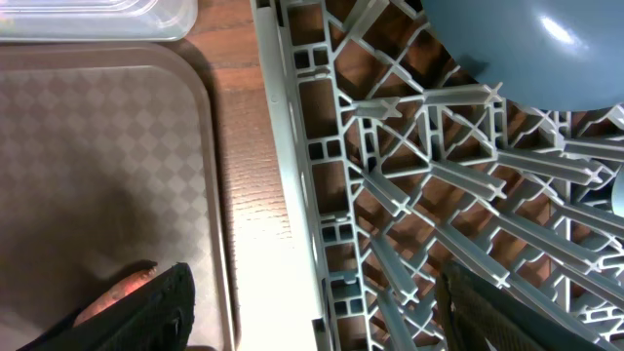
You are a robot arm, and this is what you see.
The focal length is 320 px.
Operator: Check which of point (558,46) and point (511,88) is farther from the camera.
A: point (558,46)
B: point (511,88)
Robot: B
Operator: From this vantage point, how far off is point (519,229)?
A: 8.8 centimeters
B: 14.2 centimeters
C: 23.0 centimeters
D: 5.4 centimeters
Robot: C
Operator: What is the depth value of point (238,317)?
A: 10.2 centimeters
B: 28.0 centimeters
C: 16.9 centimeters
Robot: B
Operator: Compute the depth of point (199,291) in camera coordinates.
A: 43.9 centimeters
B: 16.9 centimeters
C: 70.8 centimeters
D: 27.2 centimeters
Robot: D
